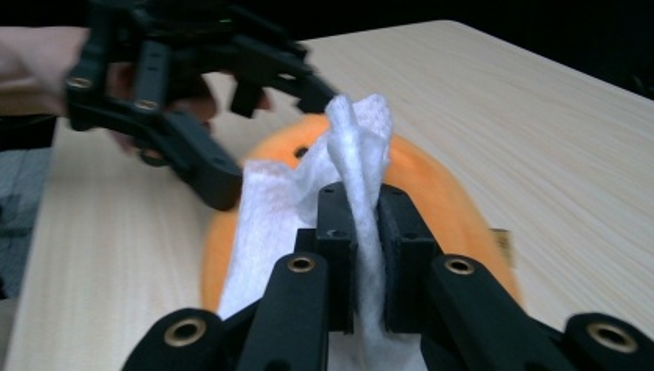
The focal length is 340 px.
The estimated depth of the white wipe located at <351, 158> from the camera is 10.4 cm.
Between the spot at pixel <14, 75> and the spot at pixel <299, 143>, the object deeper in the scene is the spot at pixel <14, 75>.
The depth of the spot at pixel <368, 140> is 12.2 cm.
Comparing the spot at pixel <193, 174> and the spot at pixel <432, 241>, the smaller distance from the camera belongs to the spot at pixel <432, 241>.
The 3D distance between the spot at pixel <477, 171> and the white wipe located at <351, 158> comes to 21.7 cm.
